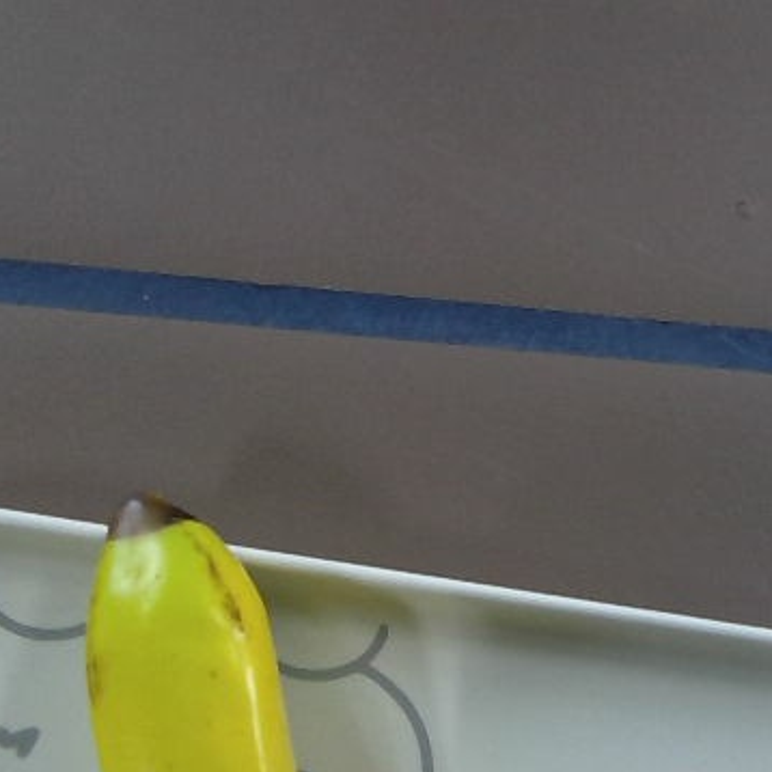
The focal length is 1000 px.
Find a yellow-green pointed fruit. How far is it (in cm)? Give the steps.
Pixel: (199, 768)
Opposite edges: (95, 736), (282, 703)
Apparent size = sqrt((282 - 95)**2 + (736 - 703)**2) = 190 px
Actual size ~ 3.2 cm
Depth = focal length * actual size / apparent size = 1000 * 3.2 / 190 = 16.8 cm
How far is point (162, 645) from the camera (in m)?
0.170
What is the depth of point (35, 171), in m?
0.221
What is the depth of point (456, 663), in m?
0.208
